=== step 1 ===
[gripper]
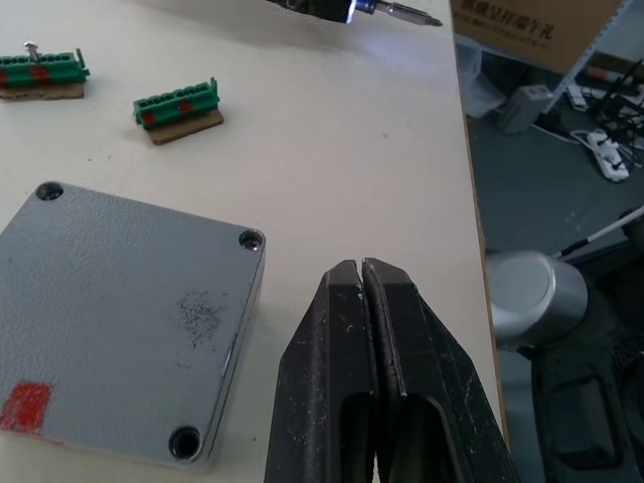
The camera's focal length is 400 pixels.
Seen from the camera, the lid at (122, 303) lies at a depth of 0.12 m.
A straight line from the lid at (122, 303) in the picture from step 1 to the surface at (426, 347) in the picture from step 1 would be 0.09 m long.
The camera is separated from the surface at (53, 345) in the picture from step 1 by 0.11 m.
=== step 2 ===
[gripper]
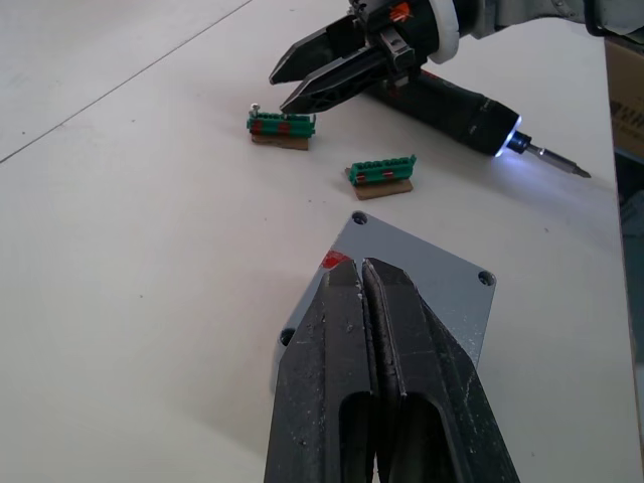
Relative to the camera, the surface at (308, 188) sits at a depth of 0.27 m.
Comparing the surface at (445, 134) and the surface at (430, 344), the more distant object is the surface at (445, 134).
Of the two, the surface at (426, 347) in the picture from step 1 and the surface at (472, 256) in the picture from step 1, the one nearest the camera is the surface at (426, 347) in the picture from step 1.
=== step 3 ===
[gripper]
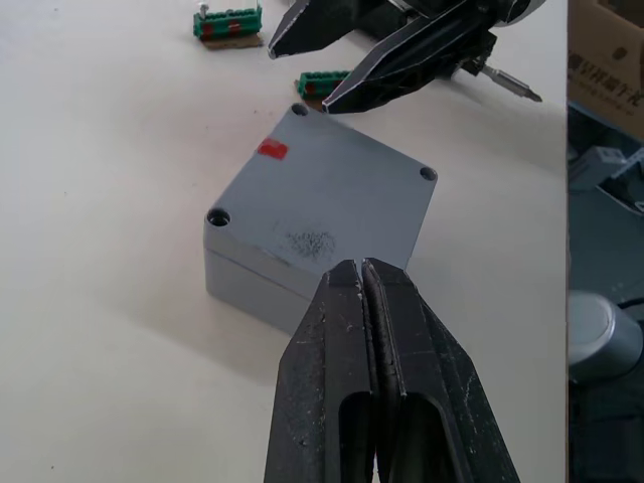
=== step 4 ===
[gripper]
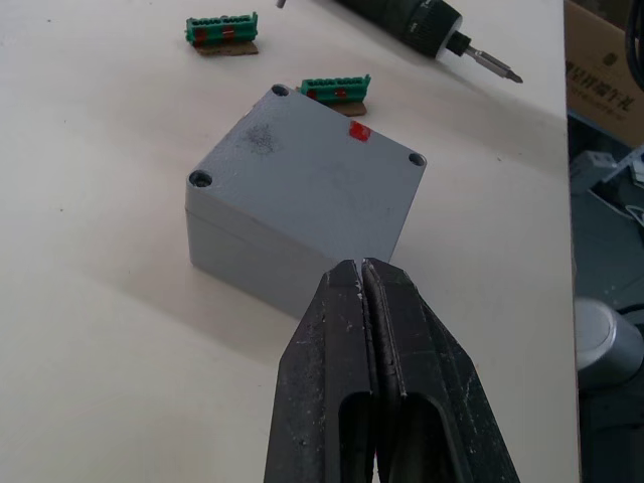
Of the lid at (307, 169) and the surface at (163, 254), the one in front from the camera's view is the lid at (307, 169).
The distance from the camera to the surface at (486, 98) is 0.32 m.
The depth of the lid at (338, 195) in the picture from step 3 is 0.16 m.
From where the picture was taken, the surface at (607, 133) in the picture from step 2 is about 0.38 m away.
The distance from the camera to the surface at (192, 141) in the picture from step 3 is 0.22 m.
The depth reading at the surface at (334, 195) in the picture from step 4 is 0.15 m.
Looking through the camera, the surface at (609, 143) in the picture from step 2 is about 0.37 m away.
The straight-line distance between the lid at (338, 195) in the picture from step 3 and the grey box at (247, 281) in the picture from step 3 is 0.05 m.
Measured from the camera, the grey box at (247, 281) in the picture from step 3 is 0.15 m away.
